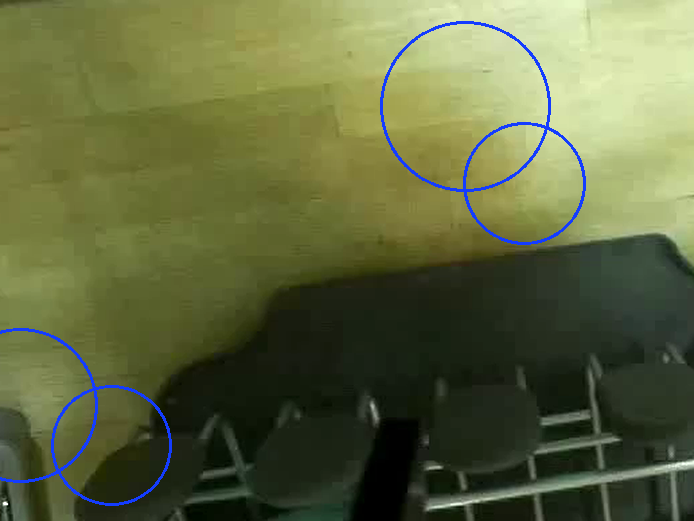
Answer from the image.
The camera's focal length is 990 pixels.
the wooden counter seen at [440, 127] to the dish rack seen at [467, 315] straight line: 8 centimeters
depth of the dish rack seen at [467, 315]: 43 centimeters
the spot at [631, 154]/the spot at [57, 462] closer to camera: The spot at [631, 154]
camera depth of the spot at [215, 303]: 45 centimeters
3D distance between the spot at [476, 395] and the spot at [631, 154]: 13 centimeters
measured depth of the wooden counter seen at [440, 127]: 41 centimeters
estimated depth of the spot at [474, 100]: 41 centimeters
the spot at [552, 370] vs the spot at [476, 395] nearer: The spot at [476, 395]
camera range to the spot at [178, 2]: 40 centimeters
